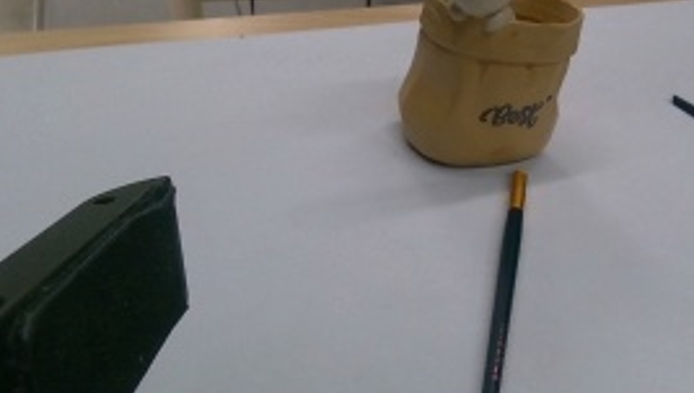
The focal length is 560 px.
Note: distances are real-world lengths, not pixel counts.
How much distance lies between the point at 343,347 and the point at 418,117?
0.431 feet

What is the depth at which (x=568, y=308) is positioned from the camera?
0.687 feet

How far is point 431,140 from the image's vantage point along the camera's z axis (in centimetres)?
27.8

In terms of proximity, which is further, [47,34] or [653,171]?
[47,34]

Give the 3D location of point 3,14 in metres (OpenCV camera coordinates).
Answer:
(-1.355, -0.727, 2.354)

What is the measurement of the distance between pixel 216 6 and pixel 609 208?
1.65 m

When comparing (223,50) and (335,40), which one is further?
(335,40)

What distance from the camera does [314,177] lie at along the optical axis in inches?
10.80

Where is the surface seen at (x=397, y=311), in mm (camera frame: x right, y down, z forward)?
(19, 42, 207)

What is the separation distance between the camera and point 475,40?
24.5 cm

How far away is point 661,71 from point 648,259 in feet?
0.81

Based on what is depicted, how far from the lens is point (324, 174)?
276 mm

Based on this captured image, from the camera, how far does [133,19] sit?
238.4cm

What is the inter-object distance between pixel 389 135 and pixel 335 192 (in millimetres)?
63

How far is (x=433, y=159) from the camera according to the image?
0.28 m

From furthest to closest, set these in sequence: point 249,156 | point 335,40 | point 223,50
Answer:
point 335,40 → point 223,50 → point 249,156

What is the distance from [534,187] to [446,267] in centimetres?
8.1

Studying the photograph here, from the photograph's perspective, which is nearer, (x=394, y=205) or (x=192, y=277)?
(x=192, y=277)

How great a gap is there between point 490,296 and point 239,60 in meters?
0.24

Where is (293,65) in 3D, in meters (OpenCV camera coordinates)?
(-0.034, -0.087, 0.378)

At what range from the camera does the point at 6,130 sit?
29.6 cm

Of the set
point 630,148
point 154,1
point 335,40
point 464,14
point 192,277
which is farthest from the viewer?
point 154,1

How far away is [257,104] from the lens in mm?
333
